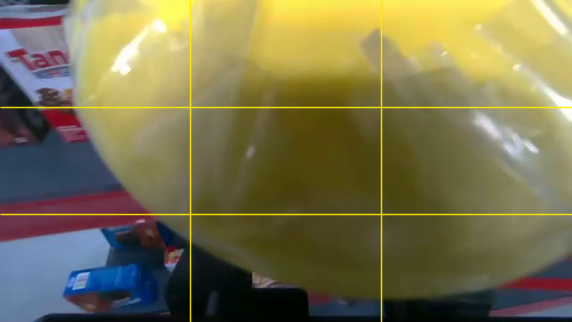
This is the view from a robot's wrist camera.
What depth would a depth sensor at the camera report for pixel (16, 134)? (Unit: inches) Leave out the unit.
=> 12
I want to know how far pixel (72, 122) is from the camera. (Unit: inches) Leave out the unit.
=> 12
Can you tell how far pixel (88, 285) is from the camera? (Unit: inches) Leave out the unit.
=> 21
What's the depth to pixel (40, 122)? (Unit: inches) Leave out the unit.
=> 13
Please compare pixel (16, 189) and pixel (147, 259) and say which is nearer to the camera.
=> pixel (16, 189)
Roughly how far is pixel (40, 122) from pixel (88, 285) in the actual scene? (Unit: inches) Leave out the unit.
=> 14
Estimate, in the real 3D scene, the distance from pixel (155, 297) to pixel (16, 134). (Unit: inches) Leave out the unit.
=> 17
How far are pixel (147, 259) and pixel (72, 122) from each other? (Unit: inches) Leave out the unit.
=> 17
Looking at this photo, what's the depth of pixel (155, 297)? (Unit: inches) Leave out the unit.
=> 24
